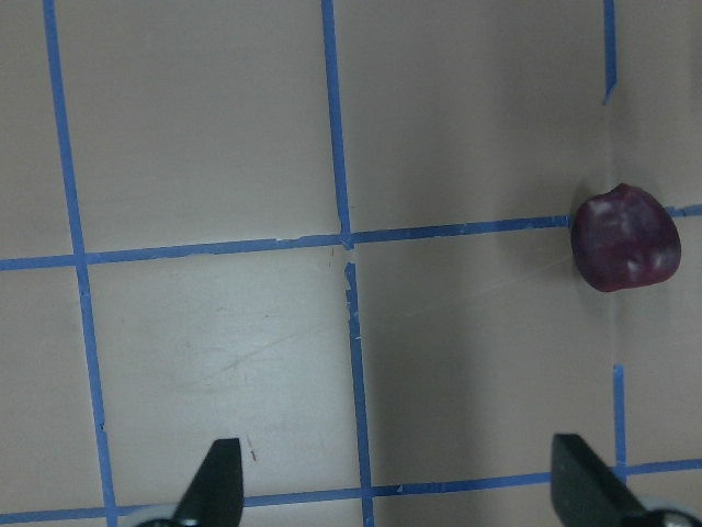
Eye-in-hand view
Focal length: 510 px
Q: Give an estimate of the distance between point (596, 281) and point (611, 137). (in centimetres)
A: Approx. 13.3 cm.
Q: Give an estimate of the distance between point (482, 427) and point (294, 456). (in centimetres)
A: Approx. 17.6 cm.
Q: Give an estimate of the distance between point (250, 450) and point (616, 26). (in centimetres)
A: Approx. 49.8 cm.
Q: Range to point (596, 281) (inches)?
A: Approx. 16.4 in.
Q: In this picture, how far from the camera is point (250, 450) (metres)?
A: Approx. 0.471 m.
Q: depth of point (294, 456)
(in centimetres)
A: Approx. 47.2 cm.
